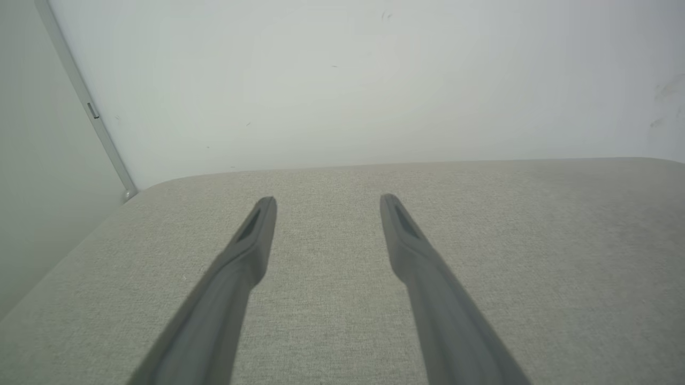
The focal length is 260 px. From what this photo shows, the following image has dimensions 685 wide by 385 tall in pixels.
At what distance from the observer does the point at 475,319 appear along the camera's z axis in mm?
57

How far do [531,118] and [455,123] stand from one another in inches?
7.39

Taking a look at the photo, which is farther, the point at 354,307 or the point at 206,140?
the point at 206,140

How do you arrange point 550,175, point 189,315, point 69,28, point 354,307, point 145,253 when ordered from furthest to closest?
point 69,28 > point 550,175 > point 145,253 > point 354,307 > point 189,315

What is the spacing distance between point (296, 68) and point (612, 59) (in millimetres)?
717

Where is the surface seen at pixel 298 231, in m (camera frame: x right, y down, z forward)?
(-0.052, 0.060, 0.326)

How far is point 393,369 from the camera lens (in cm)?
19.6

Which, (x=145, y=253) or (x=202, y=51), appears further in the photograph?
(x=202, y=51)

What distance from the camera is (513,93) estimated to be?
60.0 cm

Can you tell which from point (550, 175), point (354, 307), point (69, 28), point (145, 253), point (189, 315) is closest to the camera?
point (189, 315)

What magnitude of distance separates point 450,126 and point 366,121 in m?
0.205

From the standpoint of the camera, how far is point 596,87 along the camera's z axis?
0.595m

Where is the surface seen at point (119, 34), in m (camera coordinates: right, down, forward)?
(-0.457, -0.309, 0.523)

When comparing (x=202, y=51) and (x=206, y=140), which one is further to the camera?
(x=206, y=140)

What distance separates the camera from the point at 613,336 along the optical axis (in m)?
0.203

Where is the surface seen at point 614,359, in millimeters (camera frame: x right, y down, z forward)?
(215, 139, 190)

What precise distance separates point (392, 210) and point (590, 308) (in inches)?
10.42

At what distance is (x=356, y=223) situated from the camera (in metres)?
0.336

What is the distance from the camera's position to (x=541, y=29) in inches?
21.01

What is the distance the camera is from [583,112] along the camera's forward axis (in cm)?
62.6

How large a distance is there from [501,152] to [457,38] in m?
0.310

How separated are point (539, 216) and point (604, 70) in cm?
53.0

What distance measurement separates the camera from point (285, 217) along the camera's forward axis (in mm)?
353
